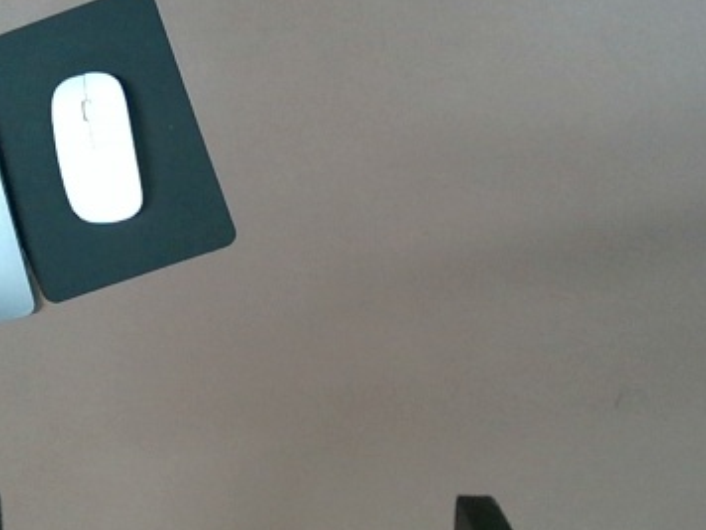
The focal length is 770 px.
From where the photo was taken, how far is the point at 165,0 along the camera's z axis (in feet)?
1.83

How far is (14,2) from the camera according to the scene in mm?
546

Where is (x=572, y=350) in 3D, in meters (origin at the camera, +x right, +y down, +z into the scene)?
(0.176, 0.069, 0.646)

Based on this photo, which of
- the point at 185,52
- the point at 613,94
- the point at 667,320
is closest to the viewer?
the point at 185,52

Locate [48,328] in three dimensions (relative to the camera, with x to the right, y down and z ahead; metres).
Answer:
(-0.246, 0.051, 0.600)

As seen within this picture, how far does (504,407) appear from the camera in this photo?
65.1cm

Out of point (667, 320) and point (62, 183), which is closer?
point (62, 183)

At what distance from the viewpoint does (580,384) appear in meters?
0.65

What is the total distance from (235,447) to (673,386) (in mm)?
364

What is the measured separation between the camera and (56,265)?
587mm

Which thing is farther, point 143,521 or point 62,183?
point 143,521

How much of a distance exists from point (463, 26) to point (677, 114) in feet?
0.59

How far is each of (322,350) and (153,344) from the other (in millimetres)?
136

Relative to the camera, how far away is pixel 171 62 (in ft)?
1.86

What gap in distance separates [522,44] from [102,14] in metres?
0.32

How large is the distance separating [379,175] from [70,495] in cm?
37.1

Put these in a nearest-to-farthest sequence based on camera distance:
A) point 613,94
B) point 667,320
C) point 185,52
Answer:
point 185,52 → point 613,94 → point 667,320

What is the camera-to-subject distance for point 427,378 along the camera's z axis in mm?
639

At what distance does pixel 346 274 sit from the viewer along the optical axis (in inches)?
24.21

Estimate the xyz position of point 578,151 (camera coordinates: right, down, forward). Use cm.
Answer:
(17.2, -8.8, 61.2)

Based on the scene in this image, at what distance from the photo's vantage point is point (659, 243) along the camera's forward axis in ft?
2.08

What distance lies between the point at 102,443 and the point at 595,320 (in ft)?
1.37

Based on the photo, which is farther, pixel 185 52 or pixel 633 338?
pixel 633 338
